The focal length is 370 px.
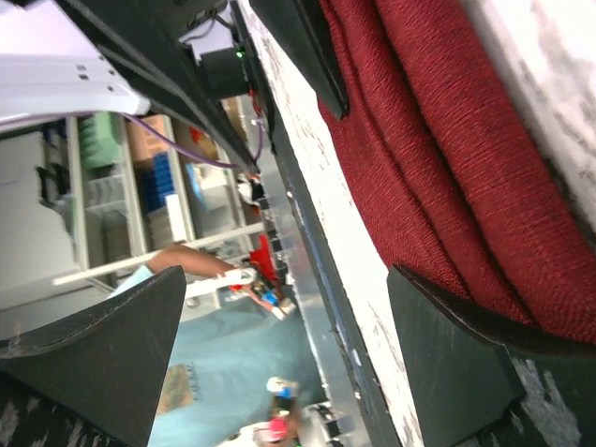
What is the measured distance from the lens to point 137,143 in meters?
2.547

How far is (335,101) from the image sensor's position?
146 mm

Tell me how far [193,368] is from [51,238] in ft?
6.636

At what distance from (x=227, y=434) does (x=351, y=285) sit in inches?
34.65

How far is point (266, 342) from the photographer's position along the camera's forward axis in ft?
3.412

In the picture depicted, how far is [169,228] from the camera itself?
7.666 feet

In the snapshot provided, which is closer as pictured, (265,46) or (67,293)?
(265,46)

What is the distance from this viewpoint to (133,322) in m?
0.104

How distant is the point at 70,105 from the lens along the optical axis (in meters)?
0.403

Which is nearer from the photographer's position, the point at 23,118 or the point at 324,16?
the point at 324,16

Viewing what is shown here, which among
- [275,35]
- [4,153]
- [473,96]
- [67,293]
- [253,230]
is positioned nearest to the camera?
[473,96]

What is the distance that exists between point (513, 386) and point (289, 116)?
316 mm

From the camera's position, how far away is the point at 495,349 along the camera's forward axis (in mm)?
69

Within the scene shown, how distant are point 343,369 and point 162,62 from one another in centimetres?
42.0

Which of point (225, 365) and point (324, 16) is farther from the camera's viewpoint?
point (225, 365)

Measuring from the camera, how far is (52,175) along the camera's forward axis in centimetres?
253.4

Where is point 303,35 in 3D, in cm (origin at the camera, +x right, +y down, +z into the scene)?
(0.2, -7.0, 13.7)

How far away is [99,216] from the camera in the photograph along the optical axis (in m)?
2.367

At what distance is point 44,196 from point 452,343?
2996 millimetres

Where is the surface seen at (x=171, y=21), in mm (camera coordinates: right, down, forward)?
(-56, -90, 163)

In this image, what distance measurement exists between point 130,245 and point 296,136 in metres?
2.234

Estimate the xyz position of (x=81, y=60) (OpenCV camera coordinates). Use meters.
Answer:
(-0.233, -0.176, 0.395)

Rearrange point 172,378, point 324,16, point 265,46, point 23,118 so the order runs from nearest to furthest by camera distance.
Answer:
point 324,16
point 265,46
point 23,118
point 172,378
